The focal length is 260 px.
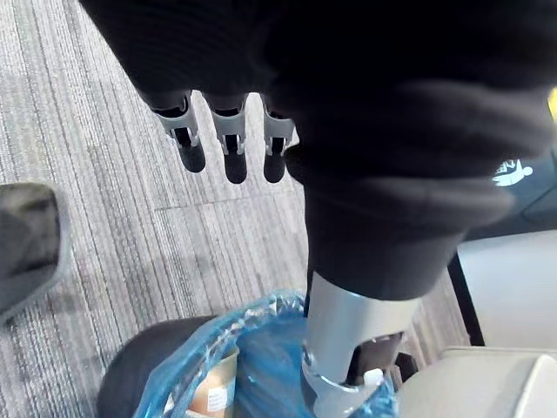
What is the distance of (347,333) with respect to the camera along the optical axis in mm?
81

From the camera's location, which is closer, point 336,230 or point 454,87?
point 454,87

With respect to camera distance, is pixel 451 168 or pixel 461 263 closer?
pixel 451 168

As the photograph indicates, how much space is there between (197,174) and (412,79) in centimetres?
39.0

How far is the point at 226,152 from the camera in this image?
0.532ft

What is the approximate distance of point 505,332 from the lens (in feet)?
3.21

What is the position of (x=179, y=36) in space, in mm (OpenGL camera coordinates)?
(-25, 43, -62)

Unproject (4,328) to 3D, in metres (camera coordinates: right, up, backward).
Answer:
(-0.265, -0.106, -0.242)

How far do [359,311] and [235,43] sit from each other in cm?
7.6

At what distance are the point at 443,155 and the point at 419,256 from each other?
0.98 inches

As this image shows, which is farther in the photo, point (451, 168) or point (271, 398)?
point (271, 398)

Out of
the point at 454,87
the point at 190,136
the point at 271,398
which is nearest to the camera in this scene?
the point at 454,87

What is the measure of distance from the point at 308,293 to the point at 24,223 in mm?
309

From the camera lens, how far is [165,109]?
11.2 centimetres

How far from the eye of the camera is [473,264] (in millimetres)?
1010

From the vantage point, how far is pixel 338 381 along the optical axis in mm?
91

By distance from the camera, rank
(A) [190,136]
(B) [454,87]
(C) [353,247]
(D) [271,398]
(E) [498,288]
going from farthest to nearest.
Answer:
(E) [498,288] > (D) [271,398] > (A) [190,136] > (C) [353,247] > (B) [454,87]

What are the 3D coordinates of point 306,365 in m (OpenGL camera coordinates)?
(0.008, -0.056, -0.098)

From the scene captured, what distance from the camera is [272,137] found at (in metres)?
0.14

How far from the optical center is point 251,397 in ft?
1.10

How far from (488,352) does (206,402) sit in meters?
0.38

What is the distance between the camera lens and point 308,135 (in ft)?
0.20
